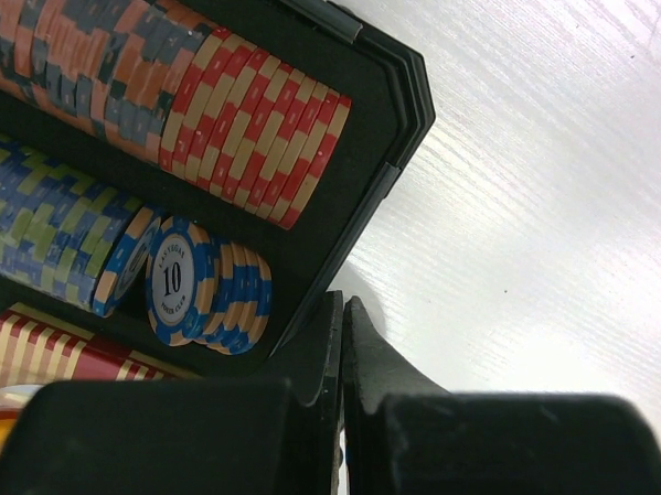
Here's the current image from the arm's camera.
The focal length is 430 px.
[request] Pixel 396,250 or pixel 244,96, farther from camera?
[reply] pixel 396,250
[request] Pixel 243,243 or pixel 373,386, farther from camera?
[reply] pixel 243,243
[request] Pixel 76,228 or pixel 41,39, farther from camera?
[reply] pixel 76,228
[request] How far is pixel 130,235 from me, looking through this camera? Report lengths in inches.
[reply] 4.5
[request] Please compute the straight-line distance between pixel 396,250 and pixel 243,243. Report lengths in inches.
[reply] 3.1
